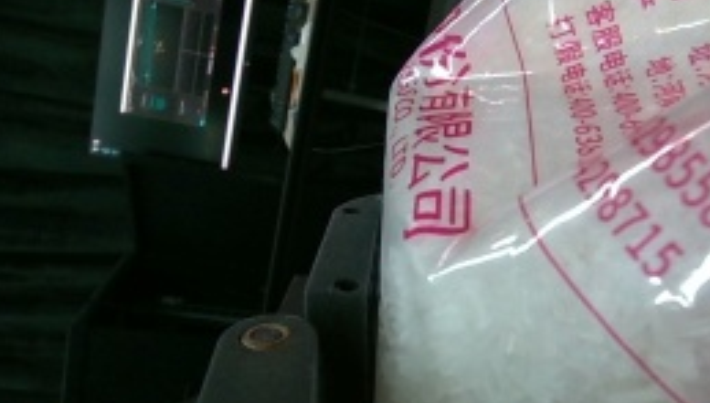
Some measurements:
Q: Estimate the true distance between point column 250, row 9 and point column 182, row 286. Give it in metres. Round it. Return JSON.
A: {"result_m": 0.9}
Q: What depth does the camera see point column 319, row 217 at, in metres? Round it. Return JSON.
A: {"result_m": 1.7}
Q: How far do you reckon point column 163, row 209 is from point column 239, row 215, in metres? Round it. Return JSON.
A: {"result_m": 0.2}
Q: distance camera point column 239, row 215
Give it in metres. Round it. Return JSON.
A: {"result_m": 1.9}
